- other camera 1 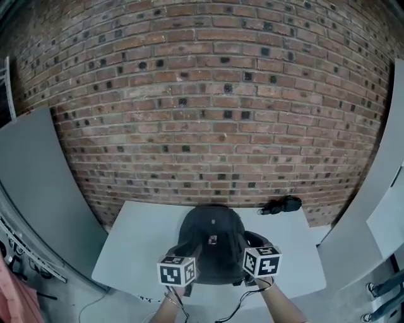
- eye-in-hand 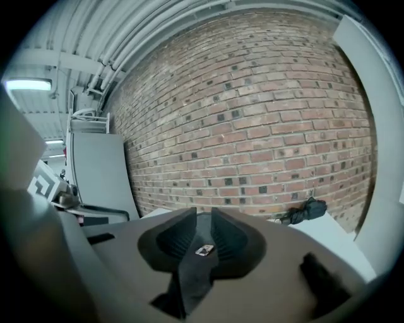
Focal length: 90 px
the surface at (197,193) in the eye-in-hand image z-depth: 60 cm.
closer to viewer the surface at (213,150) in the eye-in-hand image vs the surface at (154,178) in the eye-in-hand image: The surface at (213,150) in the eye-in-hand image.
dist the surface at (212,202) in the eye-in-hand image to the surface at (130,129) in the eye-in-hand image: 109 cm.
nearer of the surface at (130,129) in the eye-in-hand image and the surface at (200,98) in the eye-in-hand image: The surface at (200,98) in the eye-in-hand image.
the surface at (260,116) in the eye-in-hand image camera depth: 42 cm.
